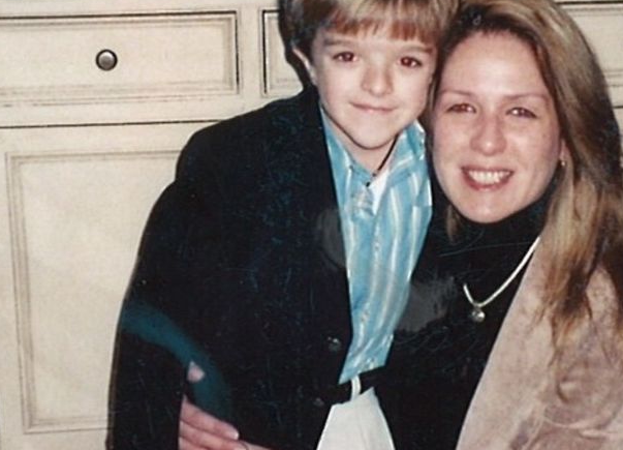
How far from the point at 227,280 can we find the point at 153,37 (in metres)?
0.64

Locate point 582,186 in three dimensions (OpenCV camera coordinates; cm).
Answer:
(31, -4, 196)

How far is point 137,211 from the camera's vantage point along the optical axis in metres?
2.85

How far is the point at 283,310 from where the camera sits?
7.25ft

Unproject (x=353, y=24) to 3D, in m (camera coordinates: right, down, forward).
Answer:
(0.05, -0.24, 2.13)

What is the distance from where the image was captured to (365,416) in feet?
7.24

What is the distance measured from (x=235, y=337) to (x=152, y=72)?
0.65 metres

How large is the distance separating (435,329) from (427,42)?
35 centimetres

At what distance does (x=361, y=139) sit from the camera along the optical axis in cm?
219

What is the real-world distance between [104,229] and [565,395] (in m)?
1.14

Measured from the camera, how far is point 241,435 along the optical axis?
7.39ft

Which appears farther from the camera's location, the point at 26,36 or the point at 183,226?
the point at 26,36

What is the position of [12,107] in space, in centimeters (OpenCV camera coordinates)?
(-47, -18, 276)

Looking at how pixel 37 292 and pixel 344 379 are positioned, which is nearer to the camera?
pixel 344 379

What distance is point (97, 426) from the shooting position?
2968mm

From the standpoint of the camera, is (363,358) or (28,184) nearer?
(363,358)

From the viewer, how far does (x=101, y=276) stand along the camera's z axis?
113 inches

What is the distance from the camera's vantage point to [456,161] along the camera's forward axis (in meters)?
2.06

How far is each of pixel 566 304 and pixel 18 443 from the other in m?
1.32

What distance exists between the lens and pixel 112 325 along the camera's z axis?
9.55 ft

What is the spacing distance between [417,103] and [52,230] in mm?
913
